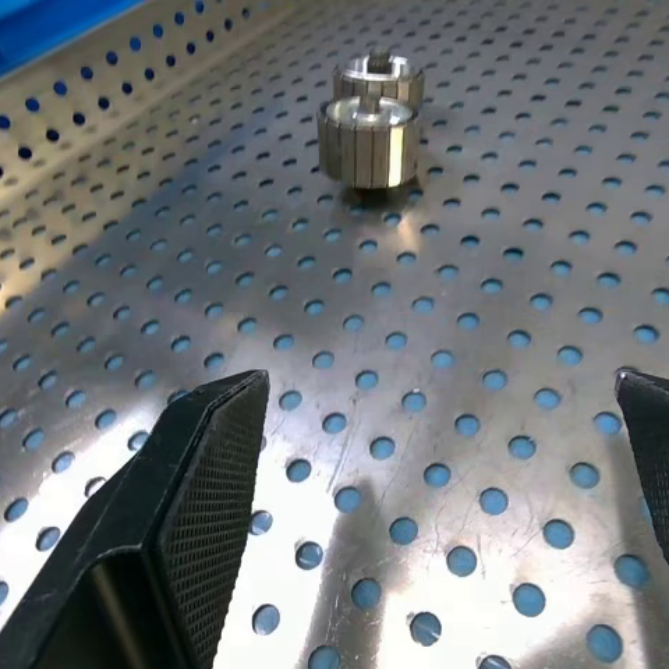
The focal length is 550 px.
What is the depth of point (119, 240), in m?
0.207
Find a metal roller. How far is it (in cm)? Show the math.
Location: (368, 135)
Edge pixels: (319, 141), (418, 141)
Size in the image = 418 - 319 = 99 px
Physical size ~ 3.3 cm
Depth = focal length * physical size / size in the image = 550 * 3.3 / 99 = 18.3 cm
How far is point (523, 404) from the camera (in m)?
0.135
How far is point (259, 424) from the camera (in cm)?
10.0
